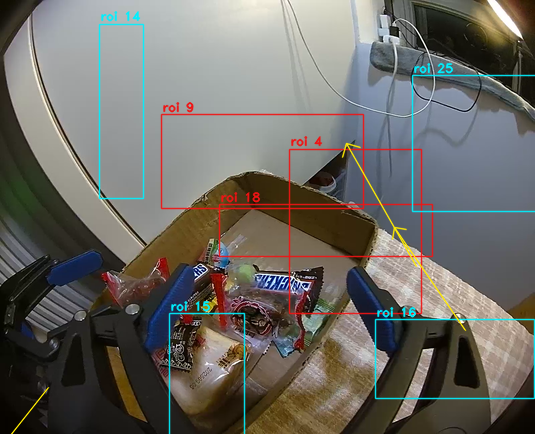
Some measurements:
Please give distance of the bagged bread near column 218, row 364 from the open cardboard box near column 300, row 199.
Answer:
16.8cm.
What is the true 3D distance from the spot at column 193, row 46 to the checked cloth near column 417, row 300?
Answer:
37.4cm.
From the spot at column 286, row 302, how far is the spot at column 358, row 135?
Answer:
59.8cm.
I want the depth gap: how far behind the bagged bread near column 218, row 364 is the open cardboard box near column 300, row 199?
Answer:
9.1cm.
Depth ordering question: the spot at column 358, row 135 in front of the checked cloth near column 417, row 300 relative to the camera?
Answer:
No.
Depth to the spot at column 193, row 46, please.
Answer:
17.6cm.
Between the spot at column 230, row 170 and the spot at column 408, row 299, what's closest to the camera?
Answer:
The spot at column 408, row 299.
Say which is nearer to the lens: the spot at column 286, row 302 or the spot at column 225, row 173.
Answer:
The spot at column 286, row 302.
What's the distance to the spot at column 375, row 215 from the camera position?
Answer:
72.3cm.
